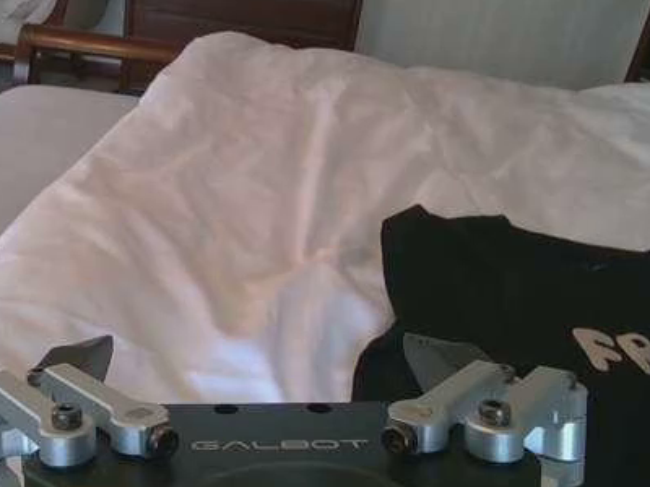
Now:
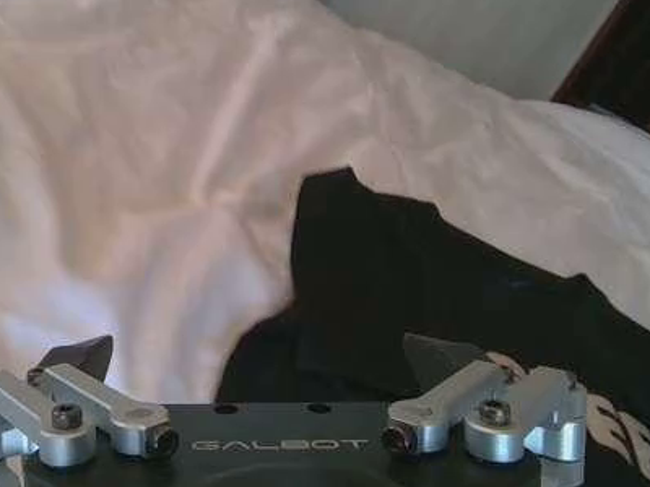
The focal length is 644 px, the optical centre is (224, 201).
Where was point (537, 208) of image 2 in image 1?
[610, 194]
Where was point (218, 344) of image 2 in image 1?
[345, 363]
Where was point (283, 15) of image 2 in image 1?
[334, 79]
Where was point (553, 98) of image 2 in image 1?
[626, 75]
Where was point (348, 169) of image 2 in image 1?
[417, 206]
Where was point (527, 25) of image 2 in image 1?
[578, 10]
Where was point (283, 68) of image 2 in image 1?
[345, 130]
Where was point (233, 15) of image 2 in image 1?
[290, 93]
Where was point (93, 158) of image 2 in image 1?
[214, 247]
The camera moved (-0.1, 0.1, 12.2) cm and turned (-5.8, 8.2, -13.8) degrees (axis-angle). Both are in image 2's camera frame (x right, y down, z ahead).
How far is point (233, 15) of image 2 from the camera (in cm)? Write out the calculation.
Match in image 1: (290, 93)
Lens distortion: small
With the camera's turn undone = (290, 93) rotated by (5.8, -8.2, 13.8) degrees = (231, 34)
Disparity in y = 34 - 15 = 19 px
Pixels from centre = 34 - 201 = -167 px
Depth = (focal length * move down - pixels from centre * move ahead) / disparity = (644 * 0.1 - (-167) * 12.2) / 19 = (64.4 - (-2037.4)) / 19 = 2101.8 / 19 = 110.6 cm
